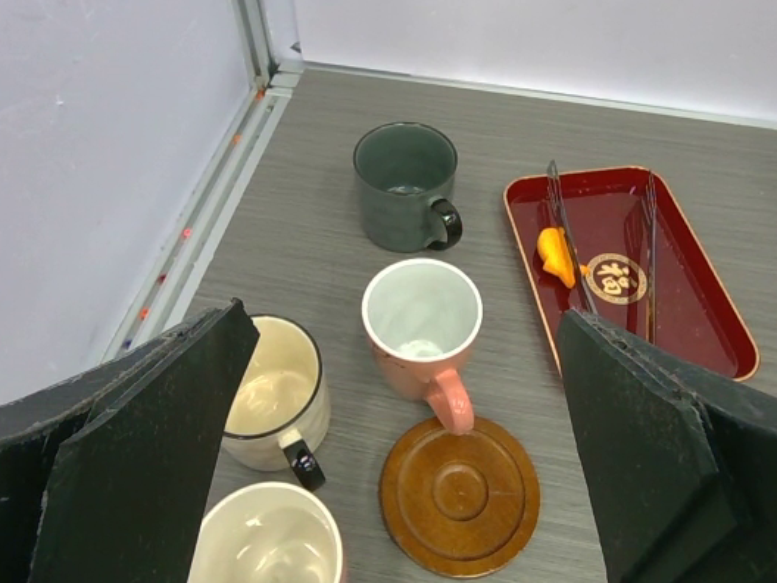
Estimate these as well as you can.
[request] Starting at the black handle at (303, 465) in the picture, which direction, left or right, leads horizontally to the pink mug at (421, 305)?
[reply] right
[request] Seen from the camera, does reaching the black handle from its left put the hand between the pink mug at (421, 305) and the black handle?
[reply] no
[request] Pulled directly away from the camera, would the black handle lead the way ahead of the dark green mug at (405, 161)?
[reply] no
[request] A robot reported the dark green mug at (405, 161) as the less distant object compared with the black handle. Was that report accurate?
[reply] no
